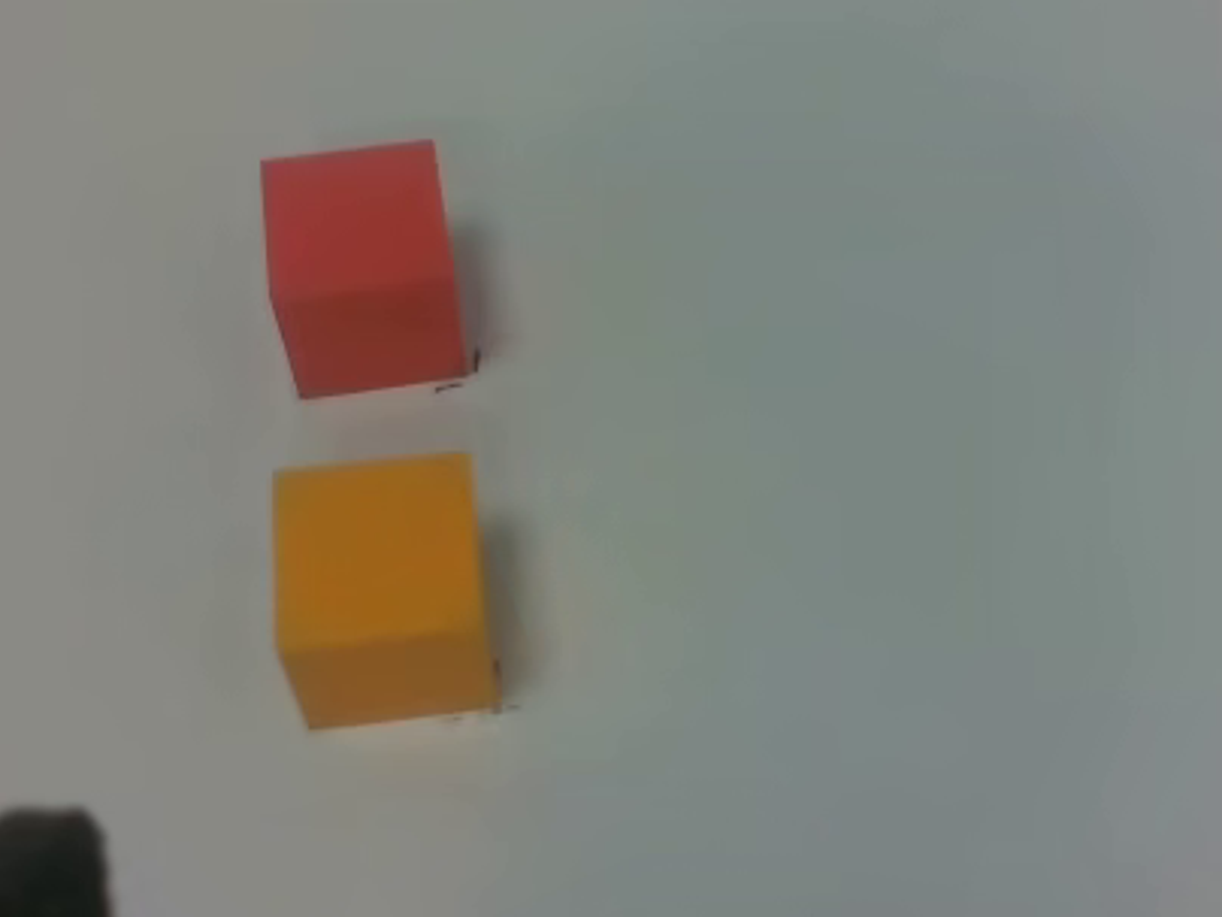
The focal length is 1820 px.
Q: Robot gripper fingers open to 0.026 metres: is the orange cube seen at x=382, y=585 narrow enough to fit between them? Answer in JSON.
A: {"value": false}
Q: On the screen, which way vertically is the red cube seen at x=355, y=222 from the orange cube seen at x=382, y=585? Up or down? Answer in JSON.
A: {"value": "up"}
